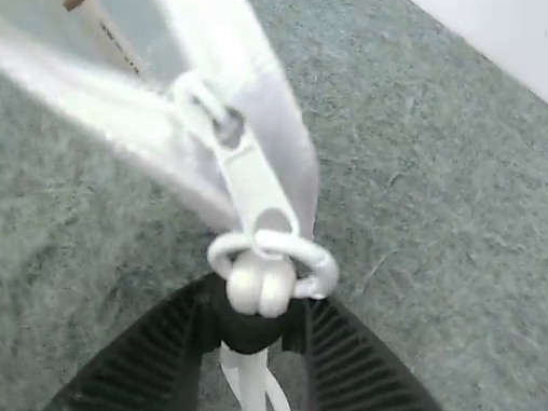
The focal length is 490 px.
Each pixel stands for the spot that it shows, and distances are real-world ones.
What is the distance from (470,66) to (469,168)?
0.341 feet

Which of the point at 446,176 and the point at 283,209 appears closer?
the point at 283,209

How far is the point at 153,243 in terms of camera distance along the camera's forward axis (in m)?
0.25

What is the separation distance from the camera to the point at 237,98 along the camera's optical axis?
0.11m

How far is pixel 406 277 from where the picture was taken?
0.27 m

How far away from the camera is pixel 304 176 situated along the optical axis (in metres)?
0.12

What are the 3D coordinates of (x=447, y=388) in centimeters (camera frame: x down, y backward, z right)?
(9.0, -24.1, 8.5)

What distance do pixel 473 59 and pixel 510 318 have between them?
0.689 feet

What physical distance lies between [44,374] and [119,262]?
0.06 m

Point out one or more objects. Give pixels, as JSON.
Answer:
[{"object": "thin pale pencil-like stick", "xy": [99, 21]}]

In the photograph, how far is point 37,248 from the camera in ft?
0.77

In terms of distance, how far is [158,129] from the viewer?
0.11 m

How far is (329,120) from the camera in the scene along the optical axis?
0.32 meters

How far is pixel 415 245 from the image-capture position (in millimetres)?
279

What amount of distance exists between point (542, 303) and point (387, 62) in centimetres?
19.2

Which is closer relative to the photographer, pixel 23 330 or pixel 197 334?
pixel 197 334

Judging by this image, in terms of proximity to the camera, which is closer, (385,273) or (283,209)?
(283,209)

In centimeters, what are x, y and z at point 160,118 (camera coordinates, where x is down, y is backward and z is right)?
(-1.9, -10.7, -2.5)
